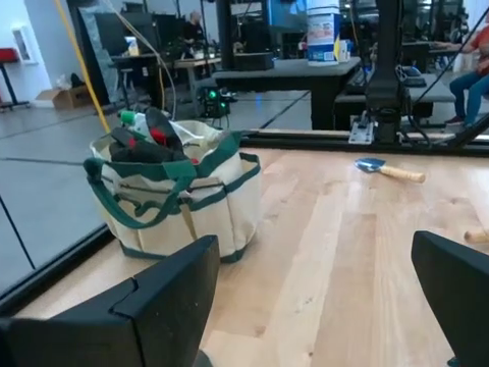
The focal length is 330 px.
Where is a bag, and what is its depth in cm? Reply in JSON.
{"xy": [152, 190], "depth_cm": 31.1}
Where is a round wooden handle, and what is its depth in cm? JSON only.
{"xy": [485, 236], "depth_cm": 39.6}
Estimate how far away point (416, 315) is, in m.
0.306
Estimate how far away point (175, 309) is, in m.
0.075
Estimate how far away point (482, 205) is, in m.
0.492
